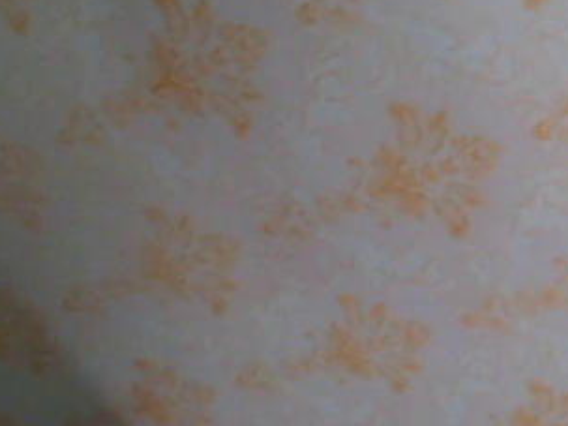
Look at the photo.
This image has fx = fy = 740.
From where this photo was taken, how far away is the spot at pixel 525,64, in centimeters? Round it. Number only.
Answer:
25
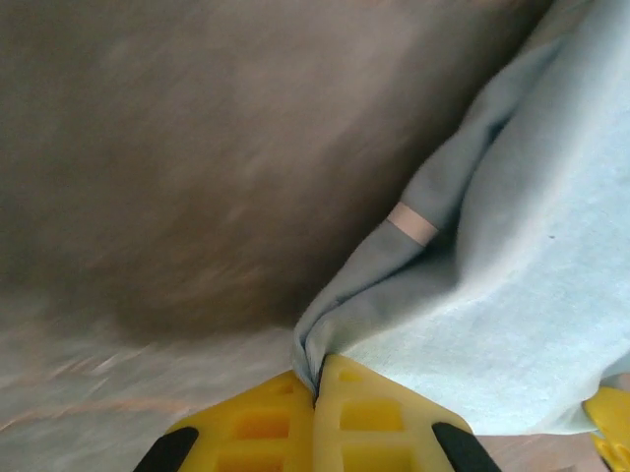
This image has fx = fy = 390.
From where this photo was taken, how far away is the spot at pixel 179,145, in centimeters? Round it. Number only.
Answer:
6
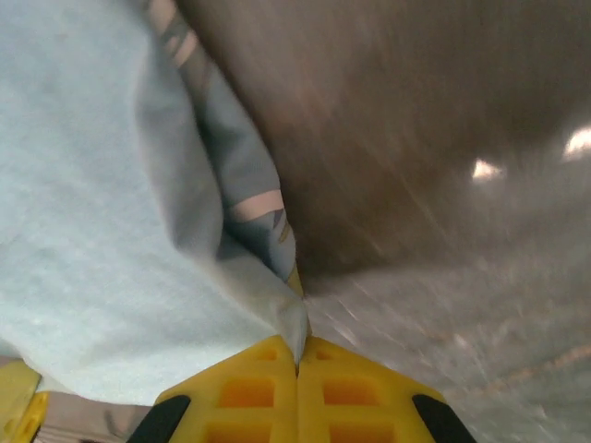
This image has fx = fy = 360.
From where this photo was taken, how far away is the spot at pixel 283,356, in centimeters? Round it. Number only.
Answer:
8
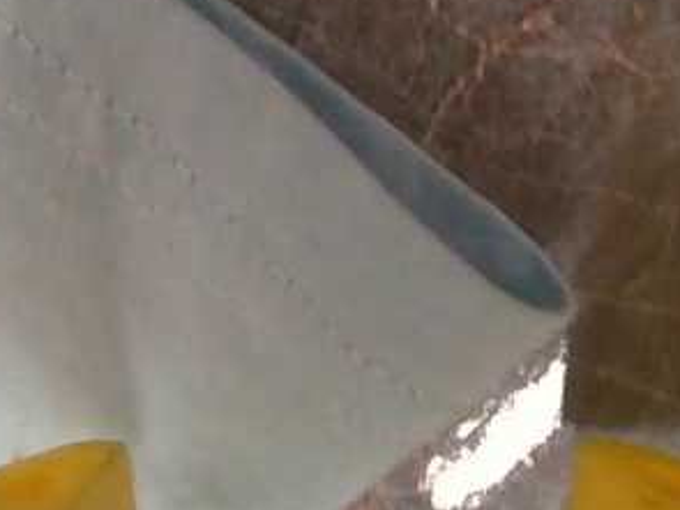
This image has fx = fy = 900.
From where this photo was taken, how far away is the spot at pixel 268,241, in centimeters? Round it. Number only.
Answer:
9
